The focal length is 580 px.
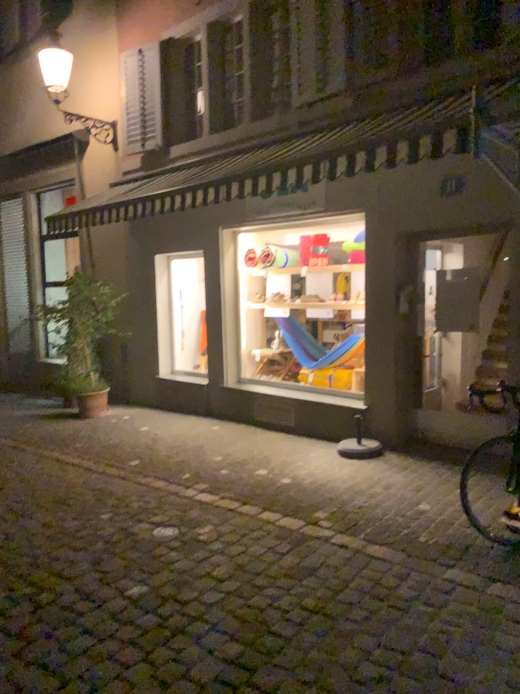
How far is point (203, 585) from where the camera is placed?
325 cm

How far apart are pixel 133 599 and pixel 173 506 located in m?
1.36

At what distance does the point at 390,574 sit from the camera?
332 cm

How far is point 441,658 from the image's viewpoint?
2.56 meters

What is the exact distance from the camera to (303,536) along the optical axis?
151 inches

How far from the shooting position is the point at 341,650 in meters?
2.63

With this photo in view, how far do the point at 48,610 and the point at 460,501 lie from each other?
2.48 meters

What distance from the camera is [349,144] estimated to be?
4.50m

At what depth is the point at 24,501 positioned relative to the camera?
4625 mm

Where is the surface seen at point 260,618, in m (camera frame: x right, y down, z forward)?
(0.01, 1.41, 2.91)

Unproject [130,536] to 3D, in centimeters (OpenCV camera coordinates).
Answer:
(-88, 135, 394)

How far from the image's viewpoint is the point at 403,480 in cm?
477

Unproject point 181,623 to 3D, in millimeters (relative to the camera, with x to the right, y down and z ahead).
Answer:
(-387, 1419, 2877)

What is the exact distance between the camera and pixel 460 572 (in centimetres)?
332
